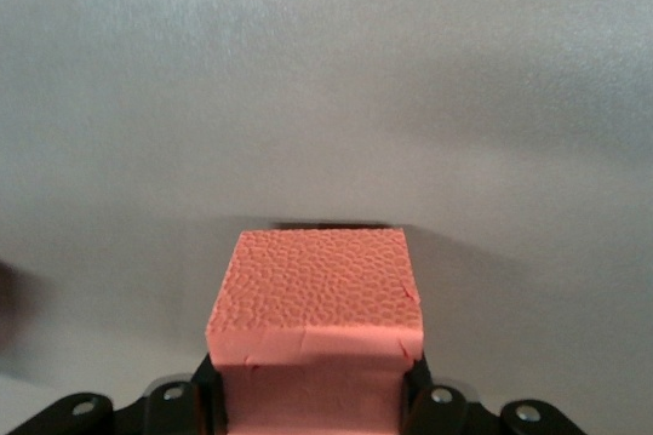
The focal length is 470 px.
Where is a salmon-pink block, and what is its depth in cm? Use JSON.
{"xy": [314, 333], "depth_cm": 12.2}
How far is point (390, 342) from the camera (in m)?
0.123
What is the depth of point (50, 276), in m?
0.211
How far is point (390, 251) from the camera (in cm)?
15.8
